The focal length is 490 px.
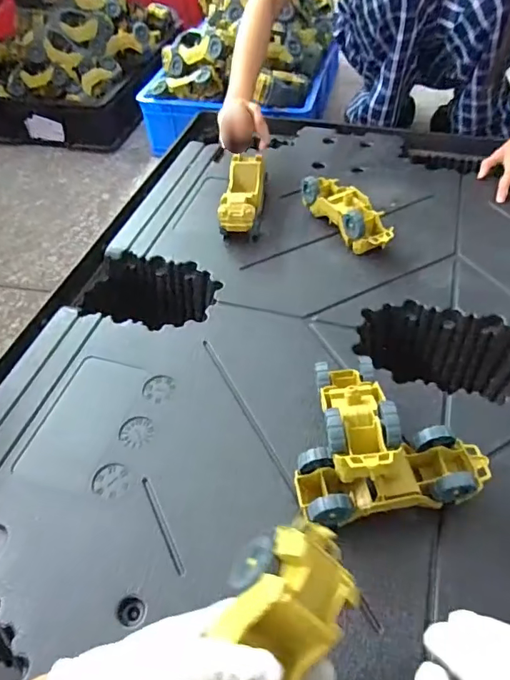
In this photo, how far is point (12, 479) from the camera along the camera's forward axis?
1.689ft

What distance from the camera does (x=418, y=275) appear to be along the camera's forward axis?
0.68m

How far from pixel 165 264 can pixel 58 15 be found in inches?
33.91

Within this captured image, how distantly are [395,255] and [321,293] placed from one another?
0.13 metres

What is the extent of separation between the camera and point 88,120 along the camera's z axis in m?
1.18

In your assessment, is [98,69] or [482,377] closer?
[482,377]

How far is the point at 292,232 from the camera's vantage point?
2.482ft

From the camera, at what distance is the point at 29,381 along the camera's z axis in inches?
23.39

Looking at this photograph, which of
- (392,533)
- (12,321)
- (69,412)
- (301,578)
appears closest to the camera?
(301,578)

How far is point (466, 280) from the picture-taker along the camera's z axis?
0.67 metres

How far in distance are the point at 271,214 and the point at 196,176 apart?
0.17 meters

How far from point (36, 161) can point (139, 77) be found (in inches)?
12.80

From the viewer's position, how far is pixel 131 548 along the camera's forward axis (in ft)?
1.52

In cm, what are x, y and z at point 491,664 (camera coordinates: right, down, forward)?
(12.1, 16.6, 25.1)

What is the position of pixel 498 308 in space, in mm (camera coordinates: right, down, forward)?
(312, -40, 627)

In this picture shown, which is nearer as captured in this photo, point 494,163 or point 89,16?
point 494,163

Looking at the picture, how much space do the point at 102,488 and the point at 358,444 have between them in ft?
0.86

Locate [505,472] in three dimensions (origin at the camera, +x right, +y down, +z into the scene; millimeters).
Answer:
(251, 133, 491)

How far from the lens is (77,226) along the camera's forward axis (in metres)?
1.01

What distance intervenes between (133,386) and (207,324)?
126 mm

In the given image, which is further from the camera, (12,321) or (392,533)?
(12,321)

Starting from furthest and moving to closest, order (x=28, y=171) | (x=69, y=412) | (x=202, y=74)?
(x=28, y=171)
(x=202, y=74)
(x=69, y=412)

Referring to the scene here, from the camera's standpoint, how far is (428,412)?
0.54 metres
